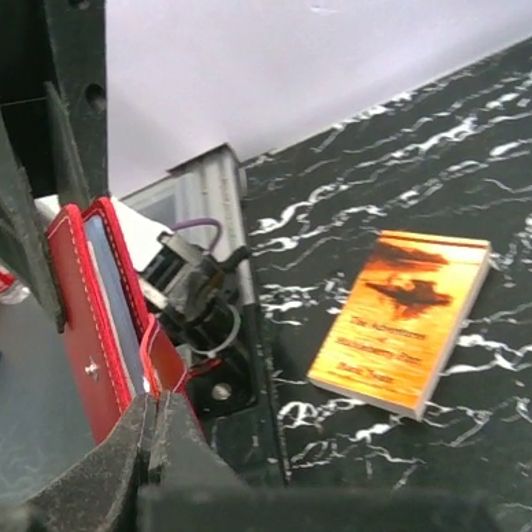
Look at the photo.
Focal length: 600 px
The physical width of the orange booklet comes out to eleven centimetres.
From the viewpoint of this photo, the orange booklet is fifty-three centimetres away.
